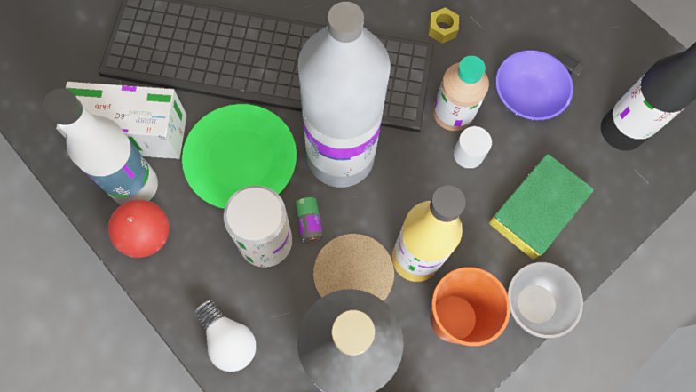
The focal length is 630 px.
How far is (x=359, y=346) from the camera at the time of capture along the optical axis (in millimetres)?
445

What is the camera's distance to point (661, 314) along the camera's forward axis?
1449 mm

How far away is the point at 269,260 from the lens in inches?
29.12

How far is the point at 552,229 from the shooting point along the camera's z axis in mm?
766

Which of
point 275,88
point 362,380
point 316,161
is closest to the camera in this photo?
point 362,380

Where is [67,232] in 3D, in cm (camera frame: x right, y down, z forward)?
(-65.2, 8.5, 147.5)

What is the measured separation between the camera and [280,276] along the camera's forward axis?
77.3 centimetres

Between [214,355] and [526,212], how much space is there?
405 mm

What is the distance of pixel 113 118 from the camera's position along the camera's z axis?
0.753 m

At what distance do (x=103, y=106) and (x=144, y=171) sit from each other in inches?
3.69

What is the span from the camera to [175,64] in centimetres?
84.0

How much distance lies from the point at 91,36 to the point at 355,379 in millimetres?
634

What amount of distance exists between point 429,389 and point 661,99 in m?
0.423

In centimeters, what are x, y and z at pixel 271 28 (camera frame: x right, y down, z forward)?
(-10.5, -22.9, 86.1)

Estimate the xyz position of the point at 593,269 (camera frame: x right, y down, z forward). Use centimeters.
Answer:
(30.6, 9.2, 78.5)

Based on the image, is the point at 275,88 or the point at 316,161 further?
the point at 275,88

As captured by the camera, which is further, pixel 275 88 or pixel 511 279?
pixel 275 88

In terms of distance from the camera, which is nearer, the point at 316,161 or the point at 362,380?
the point at 362,380

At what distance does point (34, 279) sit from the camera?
1.439m

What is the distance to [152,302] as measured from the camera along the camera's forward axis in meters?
0.759

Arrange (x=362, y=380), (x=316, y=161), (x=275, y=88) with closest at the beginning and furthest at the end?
(x=362, y=380) → (x=316, y=161) → (x=275, y=88)

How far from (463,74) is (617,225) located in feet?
0.932

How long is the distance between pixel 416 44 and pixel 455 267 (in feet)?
1.013
